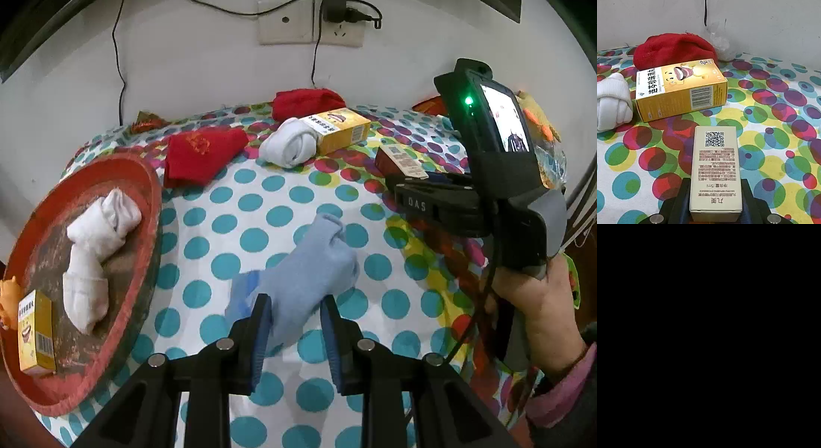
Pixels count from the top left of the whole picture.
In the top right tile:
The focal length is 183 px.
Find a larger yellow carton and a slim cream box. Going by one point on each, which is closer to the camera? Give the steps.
Larger yellow carton: pixel (682, 91), depth ≈ 15.4 cm
Slim cream box: pixel (715, 165), depth ≈ 10.8 cm
Compare the depths: 10.8 < 15.4
Answer: slim cream box
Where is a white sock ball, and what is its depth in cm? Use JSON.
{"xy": [605, 106], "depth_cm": 13.2}
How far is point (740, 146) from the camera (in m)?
0.151
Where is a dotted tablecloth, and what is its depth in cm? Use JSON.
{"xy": [819, 159], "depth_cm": 14.2}
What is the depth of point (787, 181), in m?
0.130
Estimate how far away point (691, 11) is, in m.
0.226
